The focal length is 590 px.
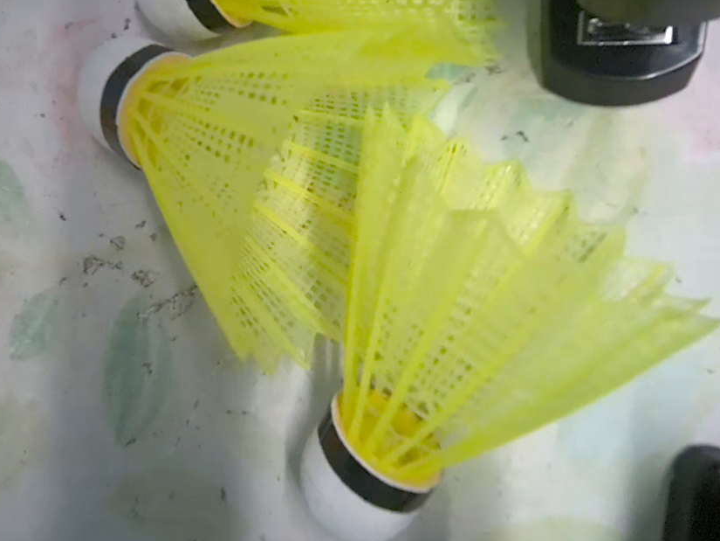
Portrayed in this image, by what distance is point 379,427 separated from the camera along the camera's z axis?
111 millimetres

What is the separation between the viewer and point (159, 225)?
14.5 cm

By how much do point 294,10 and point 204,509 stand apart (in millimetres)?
111

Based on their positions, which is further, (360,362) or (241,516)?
(241,516)

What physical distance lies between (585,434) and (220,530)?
88 millimetres

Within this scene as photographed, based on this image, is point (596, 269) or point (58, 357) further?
point (58, 357)

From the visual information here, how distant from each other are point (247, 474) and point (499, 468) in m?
0.06

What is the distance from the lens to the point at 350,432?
11.5cm

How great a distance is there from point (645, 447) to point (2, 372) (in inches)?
6.25

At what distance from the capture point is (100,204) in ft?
0.48

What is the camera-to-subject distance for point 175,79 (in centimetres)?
11.1

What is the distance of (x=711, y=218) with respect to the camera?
12.8 cm

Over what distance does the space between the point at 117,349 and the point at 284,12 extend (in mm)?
90

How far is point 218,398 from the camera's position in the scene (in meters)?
0.14

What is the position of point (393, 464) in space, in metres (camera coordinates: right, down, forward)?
(0.005, 0.034, 0.113)

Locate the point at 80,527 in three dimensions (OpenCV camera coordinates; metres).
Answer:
(-0.074, 0.063, 0.152)

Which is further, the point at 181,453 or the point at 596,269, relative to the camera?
the point at 181,453

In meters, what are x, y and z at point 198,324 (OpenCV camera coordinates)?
(-0.041, 0.013, 0.144)

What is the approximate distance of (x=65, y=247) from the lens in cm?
14.9

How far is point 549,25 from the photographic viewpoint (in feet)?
0.40

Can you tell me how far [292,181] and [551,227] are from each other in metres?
0.06
